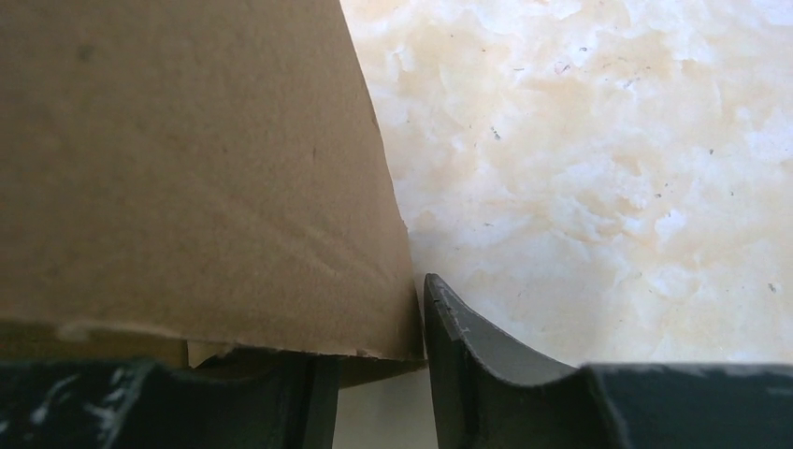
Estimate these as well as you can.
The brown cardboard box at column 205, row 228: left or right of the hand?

Left.

